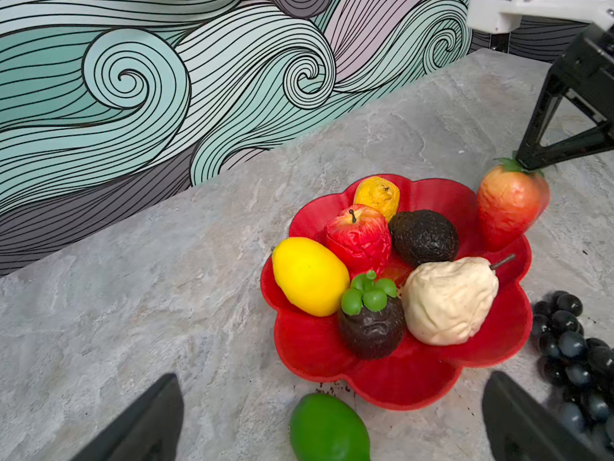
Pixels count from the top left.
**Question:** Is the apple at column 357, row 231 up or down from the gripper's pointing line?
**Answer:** Down.

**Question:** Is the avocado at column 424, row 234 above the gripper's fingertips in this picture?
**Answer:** Yes.

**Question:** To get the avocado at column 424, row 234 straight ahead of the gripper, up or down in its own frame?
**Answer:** Down.

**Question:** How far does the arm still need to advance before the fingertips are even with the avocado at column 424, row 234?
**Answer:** Around 0.223 metres.

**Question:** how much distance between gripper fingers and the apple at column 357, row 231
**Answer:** Around 0.247 metres.

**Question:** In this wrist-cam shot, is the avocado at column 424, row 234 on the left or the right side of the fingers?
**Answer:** Right.

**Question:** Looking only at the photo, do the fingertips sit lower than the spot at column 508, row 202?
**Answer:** Yes.

